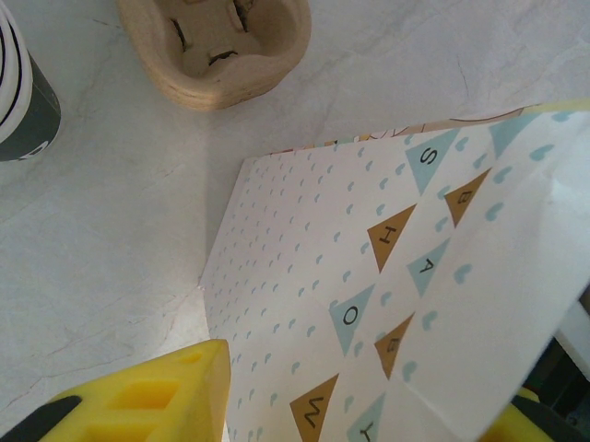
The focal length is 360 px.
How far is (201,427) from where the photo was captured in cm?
6.7

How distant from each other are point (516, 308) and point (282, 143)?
0.270 metres

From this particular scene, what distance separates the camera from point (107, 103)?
261mm

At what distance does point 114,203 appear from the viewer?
0.267 metres

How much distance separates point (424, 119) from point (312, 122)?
4.63 inches

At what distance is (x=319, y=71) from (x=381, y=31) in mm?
75

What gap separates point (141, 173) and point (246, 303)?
157mm

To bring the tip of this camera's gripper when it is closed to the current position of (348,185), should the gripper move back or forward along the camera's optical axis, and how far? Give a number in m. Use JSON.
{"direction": "forward", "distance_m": 0.030}

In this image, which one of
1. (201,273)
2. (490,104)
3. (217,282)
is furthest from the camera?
(490,104)

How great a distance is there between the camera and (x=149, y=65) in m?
0.199

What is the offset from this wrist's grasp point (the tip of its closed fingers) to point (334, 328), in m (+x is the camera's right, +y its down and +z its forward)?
(0.011, -0.007, 0.003)

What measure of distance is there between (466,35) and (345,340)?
0.384m

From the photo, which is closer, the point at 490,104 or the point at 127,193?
the point at 127,193

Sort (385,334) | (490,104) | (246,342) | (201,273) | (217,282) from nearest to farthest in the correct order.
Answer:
1. (385,334)
2. (246,342)
3. (217,282)
4. (201,273)
5. (490,104)

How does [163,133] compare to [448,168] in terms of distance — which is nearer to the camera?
[448,168]

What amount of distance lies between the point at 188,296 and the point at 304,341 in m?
0.202

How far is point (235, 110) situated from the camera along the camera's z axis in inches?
11.44

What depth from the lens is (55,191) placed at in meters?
0.254

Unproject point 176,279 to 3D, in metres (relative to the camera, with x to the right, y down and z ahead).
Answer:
(-0.089, 0.045, 0.285)

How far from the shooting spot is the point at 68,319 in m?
0.262

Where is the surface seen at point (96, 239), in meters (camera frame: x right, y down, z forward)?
(-0.142, 0.013, 0.264)

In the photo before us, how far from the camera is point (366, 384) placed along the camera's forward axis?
7.3 centimetres

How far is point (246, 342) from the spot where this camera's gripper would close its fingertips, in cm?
6.1

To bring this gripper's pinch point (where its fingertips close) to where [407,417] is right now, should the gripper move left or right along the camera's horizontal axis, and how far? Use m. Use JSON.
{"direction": "right", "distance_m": 0.018}

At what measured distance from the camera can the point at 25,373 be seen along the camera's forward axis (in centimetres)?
25.5

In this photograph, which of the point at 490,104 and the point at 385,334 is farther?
the point at 490,104

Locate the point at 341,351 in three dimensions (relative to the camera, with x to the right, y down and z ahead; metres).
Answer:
(0.013, 0.032, 0.089)
